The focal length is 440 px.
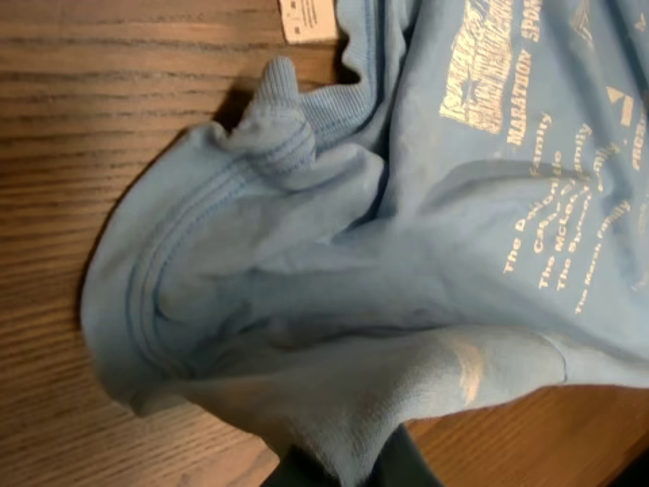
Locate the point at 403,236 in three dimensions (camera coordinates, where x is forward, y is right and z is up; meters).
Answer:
(0.195, 0.036, 0.003)

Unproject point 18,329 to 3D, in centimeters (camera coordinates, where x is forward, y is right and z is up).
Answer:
(14.2, -9.4, -2.6)

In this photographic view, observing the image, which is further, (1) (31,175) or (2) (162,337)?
(2) (162,337)

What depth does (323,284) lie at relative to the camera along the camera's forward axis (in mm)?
183

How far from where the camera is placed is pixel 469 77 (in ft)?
0.676

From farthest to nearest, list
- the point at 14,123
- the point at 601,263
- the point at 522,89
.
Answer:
the point at 601,263
the point at 522,89
the point at 14,123

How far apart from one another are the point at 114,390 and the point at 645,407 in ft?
1.476

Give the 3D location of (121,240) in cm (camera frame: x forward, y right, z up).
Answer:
(14.9, -6.6, 0.1)

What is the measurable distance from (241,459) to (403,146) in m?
0.149

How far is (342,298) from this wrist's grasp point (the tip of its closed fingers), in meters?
0.093

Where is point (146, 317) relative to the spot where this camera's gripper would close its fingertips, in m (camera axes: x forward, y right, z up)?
(0.060, -0.067, 0.009)

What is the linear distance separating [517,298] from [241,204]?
0.171 meters

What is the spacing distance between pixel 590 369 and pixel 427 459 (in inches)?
5.31

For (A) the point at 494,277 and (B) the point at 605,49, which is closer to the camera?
(A) the point at 494,277

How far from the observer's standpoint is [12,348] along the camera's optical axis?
0.465 ft

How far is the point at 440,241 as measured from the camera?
0.681 feet

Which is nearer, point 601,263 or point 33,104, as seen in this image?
point 33,104

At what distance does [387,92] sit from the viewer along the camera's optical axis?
0.598 ft

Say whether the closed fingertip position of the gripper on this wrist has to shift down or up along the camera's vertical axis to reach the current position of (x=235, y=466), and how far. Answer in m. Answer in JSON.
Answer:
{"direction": "down", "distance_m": 0.060}

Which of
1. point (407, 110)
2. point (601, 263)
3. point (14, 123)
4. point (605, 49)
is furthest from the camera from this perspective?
point (601, 263)

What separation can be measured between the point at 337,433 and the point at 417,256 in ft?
0.466

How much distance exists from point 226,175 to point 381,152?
0.221 ft

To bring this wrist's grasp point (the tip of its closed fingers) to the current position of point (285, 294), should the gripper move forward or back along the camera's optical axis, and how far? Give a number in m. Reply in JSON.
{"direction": "forward", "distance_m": 0.081}

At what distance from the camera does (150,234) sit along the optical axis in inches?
6.01

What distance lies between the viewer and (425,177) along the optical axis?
19.8cm

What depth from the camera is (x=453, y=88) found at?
0.200 m

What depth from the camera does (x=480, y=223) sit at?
0.723 feet
